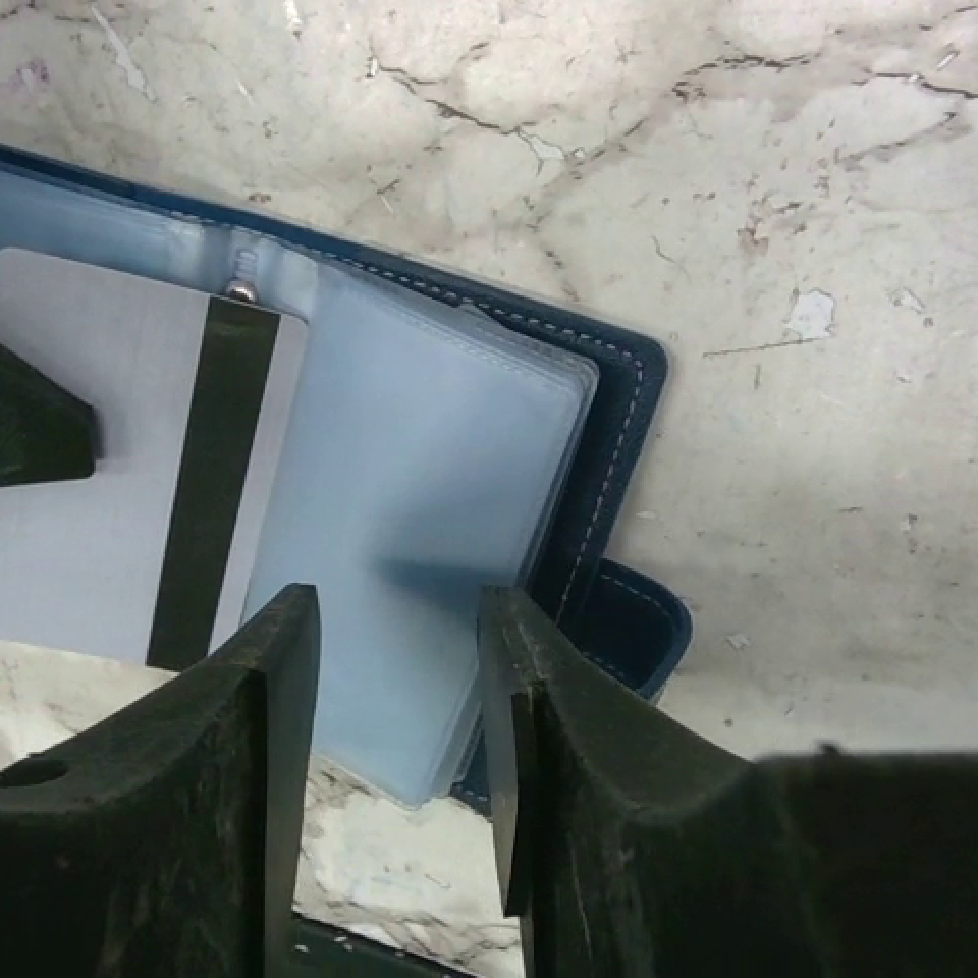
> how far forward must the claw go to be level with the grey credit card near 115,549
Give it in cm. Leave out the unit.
2.3
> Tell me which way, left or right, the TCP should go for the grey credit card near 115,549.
left
